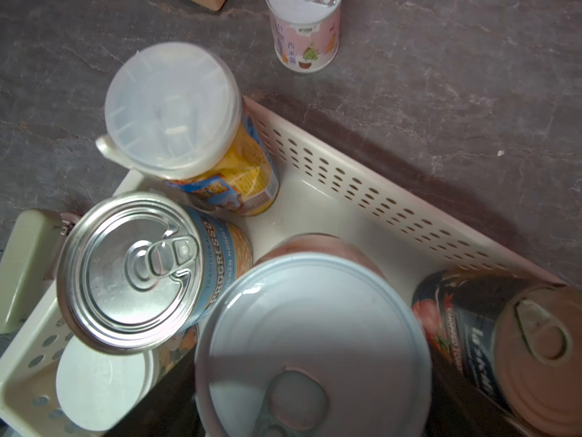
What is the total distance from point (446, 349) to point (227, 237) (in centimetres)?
17.8

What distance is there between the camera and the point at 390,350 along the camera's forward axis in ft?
0.233

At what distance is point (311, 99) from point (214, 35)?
0.470ft

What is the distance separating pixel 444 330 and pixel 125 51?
0.429 metres

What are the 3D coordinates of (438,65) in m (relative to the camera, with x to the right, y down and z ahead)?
(0.169, -0.163, 0.263)

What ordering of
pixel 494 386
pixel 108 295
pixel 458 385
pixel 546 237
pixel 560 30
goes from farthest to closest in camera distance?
pixel 560 30, pixel 546 237, pixel 108 295, pixel 494 386, pixel 458 385

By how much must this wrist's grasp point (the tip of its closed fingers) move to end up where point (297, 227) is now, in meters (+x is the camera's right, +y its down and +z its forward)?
(-0.001, -0.041, 0.156)

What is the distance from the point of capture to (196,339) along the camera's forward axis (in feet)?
0.793

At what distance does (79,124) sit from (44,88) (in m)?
0.068

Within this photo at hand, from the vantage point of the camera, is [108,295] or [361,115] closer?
[108,295]

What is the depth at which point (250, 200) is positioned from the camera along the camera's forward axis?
0.698ft

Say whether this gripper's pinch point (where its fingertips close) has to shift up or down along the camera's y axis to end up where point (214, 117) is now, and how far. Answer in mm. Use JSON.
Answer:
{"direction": "up", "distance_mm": 94}

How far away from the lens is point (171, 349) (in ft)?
0.686

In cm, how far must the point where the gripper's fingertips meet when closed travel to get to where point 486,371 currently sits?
10.9

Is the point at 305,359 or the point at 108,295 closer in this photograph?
the point at 305,359

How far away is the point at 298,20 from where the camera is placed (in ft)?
0.734

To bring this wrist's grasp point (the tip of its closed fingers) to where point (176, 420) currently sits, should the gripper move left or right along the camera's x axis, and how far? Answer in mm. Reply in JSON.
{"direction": "left", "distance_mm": 41}

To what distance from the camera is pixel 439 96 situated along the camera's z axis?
258mm

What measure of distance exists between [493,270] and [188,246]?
0.709 ft

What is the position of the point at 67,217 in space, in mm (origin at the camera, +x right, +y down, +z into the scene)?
(-229, -1, 271)

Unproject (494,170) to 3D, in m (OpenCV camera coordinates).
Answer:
(0.214, -0.047, 0.240)

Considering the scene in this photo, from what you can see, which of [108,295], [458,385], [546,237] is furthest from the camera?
[546,237]

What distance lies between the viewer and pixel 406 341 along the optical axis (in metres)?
0.071

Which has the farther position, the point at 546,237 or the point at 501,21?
the point at 501,21

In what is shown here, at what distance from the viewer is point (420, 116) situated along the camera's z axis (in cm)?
25.7

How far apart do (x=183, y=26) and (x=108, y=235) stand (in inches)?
10.78

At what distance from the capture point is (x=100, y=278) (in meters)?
0.153
